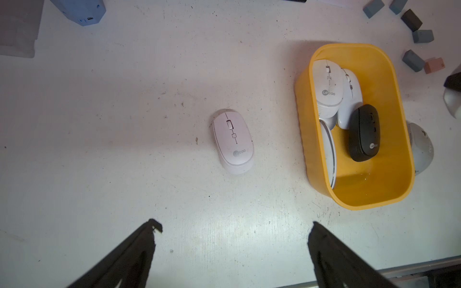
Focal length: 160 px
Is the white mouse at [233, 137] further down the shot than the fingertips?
No
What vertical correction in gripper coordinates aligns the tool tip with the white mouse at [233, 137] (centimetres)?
2.2 centimetres down
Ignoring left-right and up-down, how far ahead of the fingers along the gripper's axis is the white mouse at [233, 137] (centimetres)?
About 16.9 centimetres
